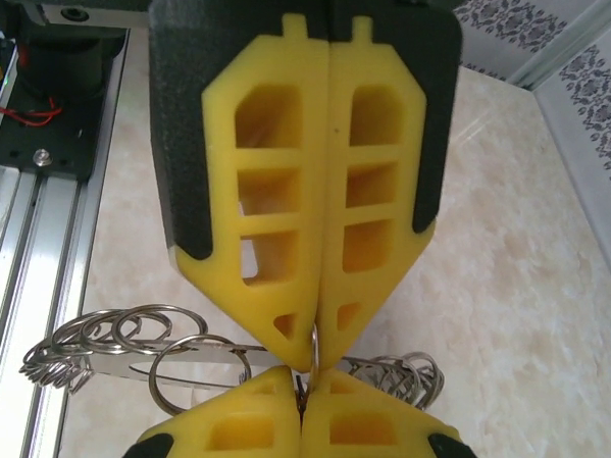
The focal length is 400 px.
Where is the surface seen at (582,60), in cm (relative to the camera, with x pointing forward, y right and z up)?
(73.8, 50.6, 30.7)

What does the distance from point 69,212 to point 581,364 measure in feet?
1.939

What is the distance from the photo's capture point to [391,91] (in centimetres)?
7.0

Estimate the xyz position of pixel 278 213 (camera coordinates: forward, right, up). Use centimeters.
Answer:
(6.8, -0.5, 0.3)

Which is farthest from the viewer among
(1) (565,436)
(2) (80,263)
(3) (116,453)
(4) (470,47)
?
(4) (470,47)

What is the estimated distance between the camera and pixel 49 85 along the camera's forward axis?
328 mm

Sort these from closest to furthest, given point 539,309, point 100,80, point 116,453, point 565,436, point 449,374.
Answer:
1. point 116,453
2. point 100,80
3. point 449,374
4. point 565,436
5. point 539,309

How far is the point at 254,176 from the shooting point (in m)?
0.068

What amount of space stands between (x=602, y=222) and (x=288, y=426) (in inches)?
30.06

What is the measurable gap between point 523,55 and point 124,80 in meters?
0.738

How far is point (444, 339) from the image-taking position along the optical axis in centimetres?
42.2

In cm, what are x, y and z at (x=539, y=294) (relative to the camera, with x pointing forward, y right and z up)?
(51.8, 30.3, -8.5)

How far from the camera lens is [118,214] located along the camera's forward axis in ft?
1.105

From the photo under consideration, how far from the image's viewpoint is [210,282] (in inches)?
2.61

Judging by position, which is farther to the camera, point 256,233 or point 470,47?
point 470,47

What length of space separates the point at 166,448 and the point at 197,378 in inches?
10.55

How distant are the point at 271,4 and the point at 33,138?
1.152 ft

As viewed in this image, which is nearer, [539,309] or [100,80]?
[100,80]

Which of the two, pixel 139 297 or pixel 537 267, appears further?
pixel 537 267

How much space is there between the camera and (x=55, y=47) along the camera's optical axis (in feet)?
0.963

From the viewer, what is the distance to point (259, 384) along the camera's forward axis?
80mm

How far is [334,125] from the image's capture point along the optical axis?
0.067 metres

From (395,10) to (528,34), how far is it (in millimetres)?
843
